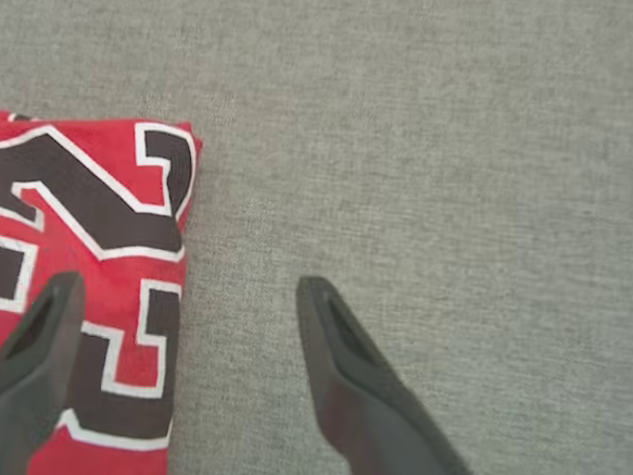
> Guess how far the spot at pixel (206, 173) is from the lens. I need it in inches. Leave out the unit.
6.7
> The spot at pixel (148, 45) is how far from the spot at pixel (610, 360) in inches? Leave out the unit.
6.8
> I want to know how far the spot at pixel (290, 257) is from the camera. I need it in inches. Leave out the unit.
6.6
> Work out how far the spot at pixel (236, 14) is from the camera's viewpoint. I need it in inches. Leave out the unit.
7.6
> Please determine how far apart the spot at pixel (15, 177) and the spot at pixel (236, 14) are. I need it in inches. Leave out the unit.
4.1
